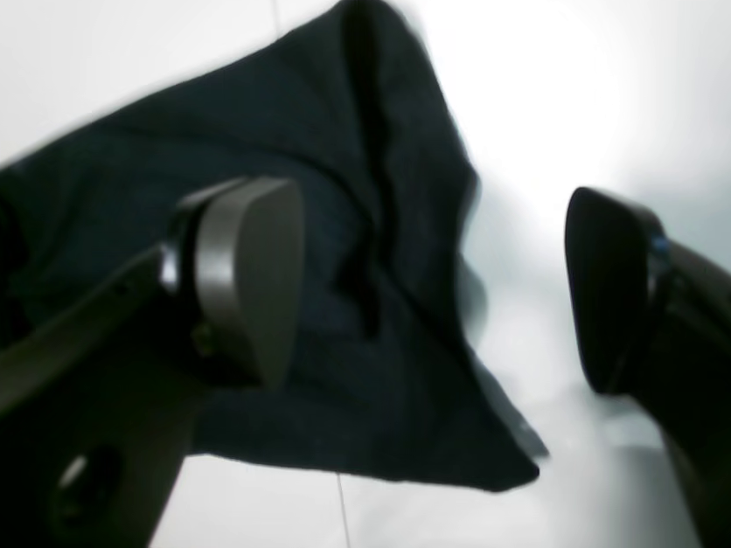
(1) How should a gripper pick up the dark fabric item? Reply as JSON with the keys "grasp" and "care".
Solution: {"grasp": "pinch a raised fold or a loose edge", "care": "lift slowly so the fabric does not slip or bunch up"}
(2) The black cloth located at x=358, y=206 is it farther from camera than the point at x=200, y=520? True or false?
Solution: False.
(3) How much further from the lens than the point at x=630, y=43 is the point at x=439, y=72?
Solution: 1.3 in.
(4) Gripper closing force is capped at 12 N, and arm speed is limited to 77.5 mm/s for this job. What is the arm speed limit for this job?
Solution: The arm speed is limited to 77.5 mm/s.
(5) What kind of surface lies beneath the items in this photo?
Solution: A smooth white surface
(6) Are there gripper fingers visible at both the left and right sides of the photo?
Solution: Yes, on both sides
